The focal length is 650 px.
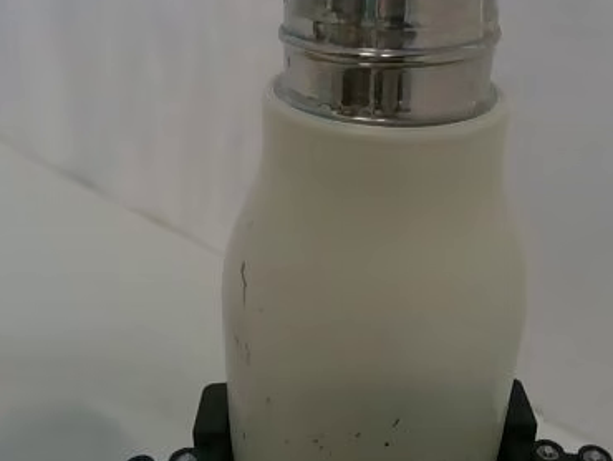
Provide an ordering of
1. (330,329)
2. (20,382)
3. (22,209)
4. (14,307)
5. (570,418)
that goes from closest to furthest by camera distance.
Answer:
(330,329) → (20,382) → (14,307) → (570,418) → (22,209)

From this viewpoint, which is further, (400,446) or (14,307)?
(14,307)

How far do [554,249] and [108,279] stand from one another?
30.1cm

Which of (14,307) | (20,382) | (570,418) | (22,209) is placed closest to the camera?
(20,382)

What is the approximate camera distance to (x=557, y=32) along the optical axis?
1.180ft

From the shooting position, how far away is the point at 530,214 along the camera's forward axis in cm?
40.6

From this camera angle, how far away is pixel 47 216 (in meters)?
0.51

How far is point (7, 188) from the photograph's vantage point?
20.76 inches

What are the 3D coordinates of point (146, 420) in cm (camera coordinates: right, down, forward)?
(-8.6, 10.3, 36.5)

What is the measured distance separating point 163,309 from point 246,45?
0.19m

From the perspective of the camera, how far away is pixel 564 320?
0.42m

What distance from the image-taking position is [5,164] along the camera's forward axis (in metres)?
0.56

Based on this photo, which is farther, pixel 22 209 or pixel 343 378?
pixel 22 209

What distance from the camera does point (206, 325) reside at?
1.469 feet

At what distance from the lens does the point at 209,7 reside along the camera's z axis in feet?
1.46

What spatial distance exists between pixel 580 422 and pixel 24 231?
0.42 meters

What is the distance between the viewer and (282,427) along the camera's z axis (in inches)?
5.44

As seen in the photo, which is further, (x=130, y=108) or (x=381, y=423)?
(x=130, y=108)

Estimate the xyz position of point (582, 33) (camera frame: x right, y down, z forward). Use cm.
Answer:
(15.6, -11.1, 35.4)

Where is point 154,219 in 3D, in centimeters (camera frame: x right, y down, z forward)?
(-12.4, -1.0, 54.1)

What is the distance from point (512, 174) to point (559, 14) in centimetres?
9.9

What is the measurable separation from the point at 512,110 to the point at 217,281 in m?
0.25

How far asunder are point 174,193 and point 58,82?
13.1 centimetres
